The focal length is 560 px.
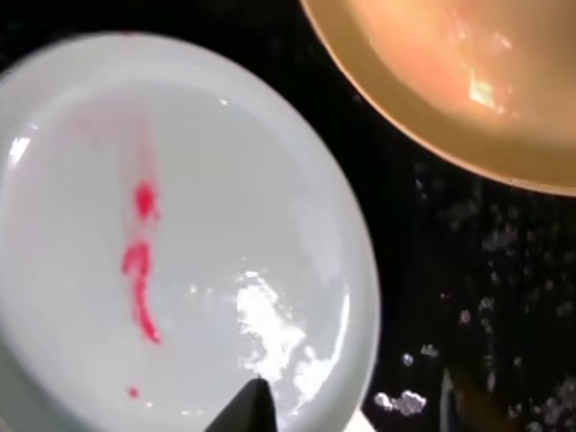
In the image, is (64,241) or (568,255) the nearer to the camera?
(568,255)

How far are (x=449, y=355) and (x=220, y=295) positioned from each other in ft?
0.290

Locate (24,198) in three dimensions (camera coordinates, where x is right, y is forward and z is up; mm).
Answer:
(-108, 241, 7)

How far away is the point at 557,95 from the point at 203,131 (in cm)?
12.1

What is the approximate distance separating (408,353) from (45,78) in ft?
0.566

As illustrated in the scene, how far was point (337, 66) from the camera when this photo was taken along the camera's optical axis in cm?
19.2

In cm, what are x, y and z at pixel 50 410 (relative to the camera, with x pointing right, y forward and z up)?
(-10.3, 25.3, -8.5)

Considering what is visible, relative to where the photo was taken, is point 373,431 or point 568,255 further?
point 373,431

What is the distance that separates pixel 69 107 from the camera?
0.226m

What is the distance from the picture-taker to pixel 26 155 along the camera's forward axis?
0.776ft

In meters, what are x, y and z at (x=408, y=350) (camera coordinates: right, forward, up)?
(0.044, 0.201, -0.049)

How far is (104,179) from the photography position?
227 millimetres

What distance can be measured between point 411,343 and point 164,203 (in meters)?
0.107

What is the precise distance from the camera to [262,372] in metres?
0.218

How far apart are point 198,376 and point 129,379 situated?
0.107 feet

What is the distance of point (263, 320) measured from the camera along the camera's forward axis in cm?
21.4

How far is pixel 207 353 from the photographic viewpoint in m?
0.224

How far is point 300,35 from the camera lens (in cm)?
19.4

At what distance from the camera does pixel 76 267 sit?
0.239 meters

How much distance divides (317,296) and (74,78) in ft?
0.409

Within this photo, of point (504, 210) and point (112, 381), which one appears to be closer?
point (504, 210)
